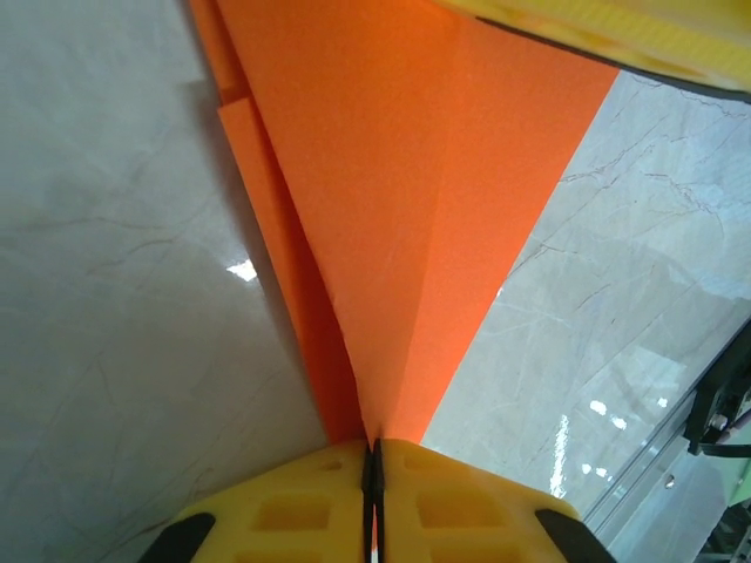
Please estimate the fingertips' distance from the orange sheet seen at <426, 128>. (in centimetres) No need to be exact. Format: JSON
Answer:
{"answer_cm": 6}
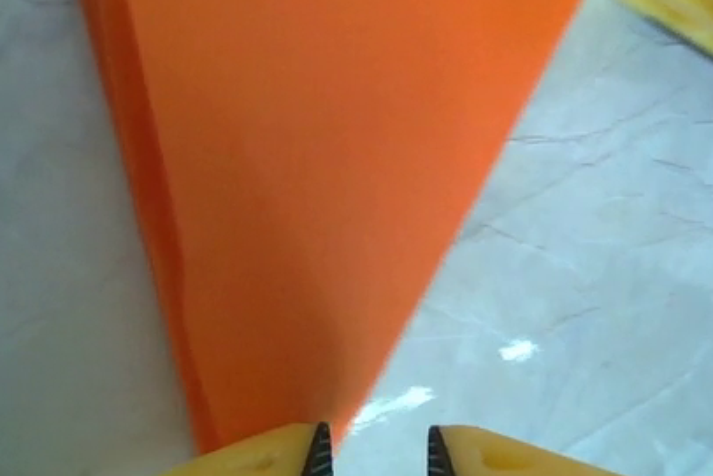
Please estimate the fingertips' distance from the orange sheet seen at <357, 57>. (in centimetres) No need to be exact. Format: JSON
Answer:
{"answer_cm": 5}
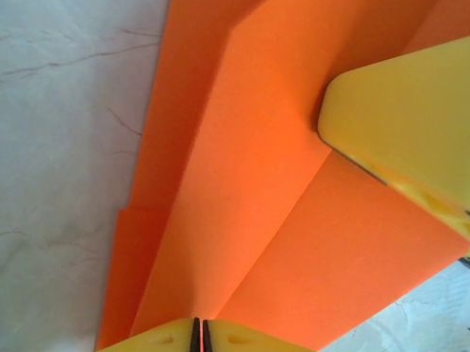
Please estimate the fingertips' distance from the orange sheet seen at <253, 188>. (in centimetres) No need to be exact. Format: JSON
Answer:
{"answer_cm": 4}
